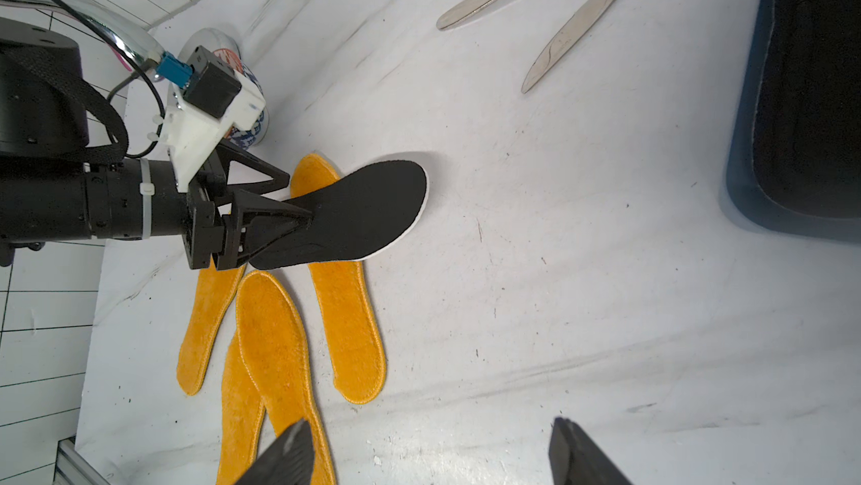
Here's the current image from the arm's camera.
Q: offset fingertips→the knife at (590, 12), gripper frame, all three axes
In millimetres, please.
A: 110 to the right, 118 up, 226 forward
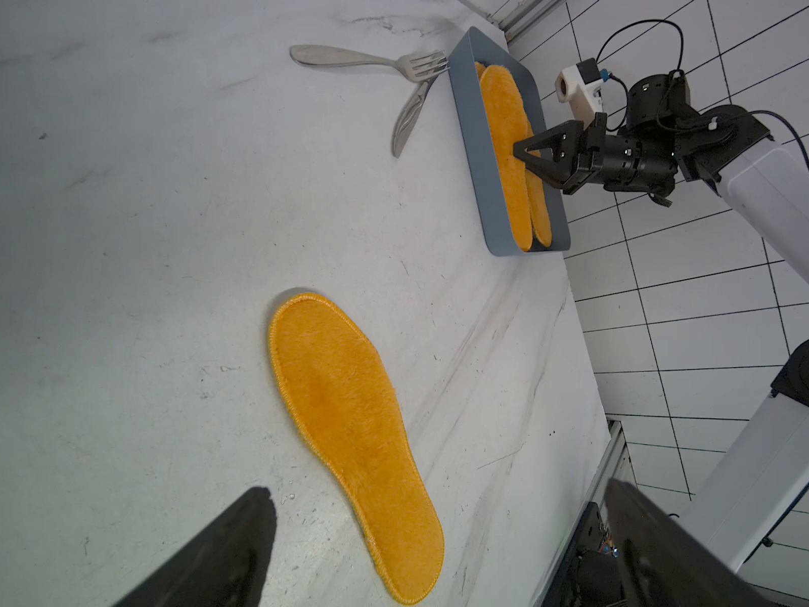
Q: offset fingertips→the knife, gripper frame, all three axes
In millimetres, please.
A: 18 to the left, 99 up, 352 forward
